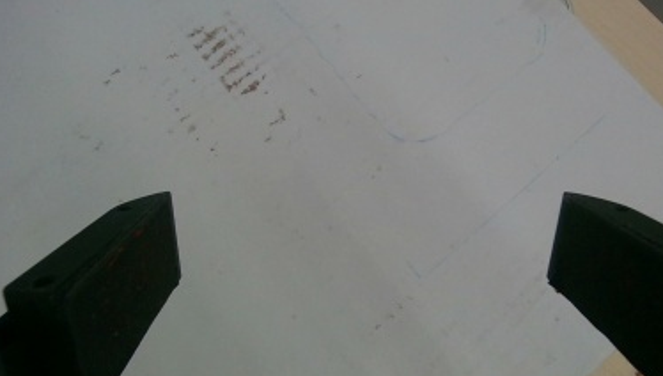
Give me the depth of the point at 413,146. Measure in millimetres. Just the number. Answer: 297
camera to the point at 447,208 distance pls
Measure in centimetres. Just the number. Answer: 28.8
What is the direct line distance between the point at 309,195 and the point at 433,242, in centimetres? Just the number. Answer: 9.6
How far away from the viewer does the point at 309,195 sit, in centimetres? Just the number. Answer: 28.2
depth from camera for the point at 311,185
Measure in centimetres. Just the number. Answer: 28.4
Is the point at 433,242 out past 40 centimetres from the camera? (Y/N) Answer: N
